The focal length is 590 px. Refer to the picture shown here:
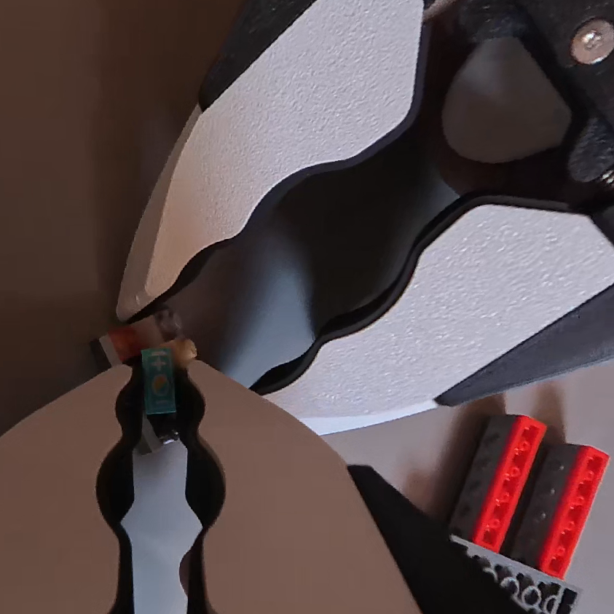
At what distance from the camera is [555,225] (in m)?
0.12

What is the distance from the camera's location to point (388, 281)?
19.2 cm

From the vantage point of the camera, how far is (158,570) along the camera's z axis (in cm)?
15.2

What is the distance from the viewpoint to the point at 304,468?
0.312 feet

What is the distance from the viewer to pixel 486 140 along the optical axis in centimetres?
14.5

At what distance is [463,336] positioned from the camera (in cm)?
12.7

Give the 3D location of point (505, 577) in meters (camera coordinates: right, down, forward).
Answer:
(0.056, 0.080, 0.179)

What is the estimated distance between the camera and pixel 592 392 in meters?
0.22

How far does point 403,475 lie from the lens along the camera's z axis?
18.6 cm

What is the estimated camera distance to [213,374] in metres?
0.12
